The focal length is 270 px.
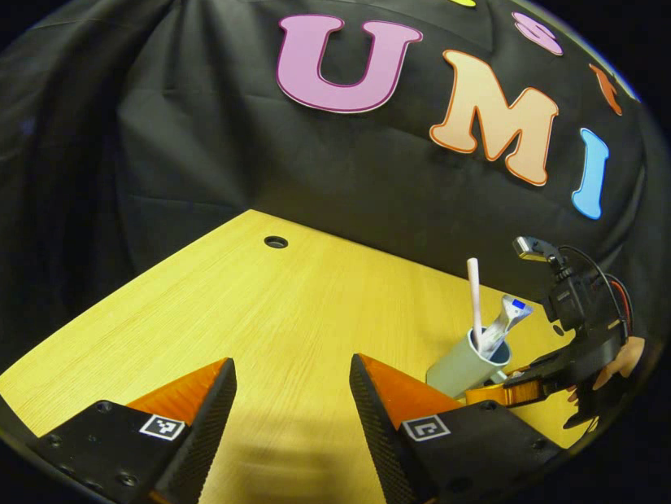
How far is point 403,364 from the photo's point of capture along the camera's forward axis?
35.4 cm

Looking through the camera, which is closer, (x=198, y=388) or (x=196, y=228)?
(x=198, y=388)

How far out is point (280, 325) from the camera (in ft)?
1.151

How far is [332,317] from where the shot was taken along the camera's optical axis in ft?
1.318

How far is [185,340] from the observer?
265mm

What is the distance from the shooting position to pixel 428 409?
0.090m

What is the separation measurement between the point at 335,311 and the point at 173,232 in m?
0.484

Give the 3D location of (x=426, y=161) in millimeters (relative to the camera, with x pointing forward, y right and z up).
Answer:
(527, 210, 225)

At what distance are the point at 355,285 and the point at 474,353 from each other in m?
0.282

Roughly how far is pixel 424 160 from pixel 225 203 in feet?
1.593

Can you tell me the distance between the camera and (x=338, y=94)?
45.0 centimetres

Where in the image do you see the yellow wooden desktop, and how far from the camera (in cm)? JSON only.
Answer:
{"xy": [264, 303], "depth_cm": 38.1}

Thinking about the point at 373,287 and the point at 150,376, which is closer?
the point at 150,376

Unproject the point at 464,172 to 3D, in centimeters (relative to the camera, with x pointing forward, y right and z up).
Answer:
(53.1, 30.7, 20.6)

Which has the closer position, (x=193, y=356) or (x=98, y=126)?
(x=193, y=356)

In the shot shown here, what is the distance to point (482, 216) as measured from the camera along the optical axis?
1.931 ft

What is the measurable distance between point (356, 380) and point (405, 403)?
0.133ft

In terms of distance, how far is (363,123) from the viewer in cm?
48.8
